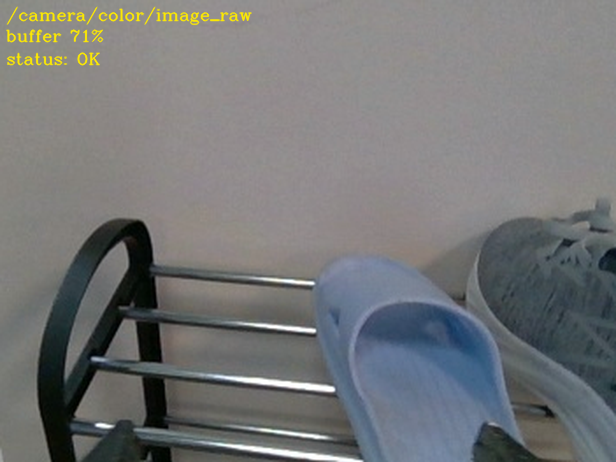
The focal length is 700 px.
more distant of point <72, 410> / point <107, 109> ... point <107, 109>
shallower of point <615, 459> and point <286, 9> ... point <615, 459>
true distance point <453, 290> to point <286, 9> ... 24.9 centimeters
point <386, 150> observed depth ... 51.9 centimeters
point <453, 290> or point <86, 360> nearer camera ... point <86, 360>
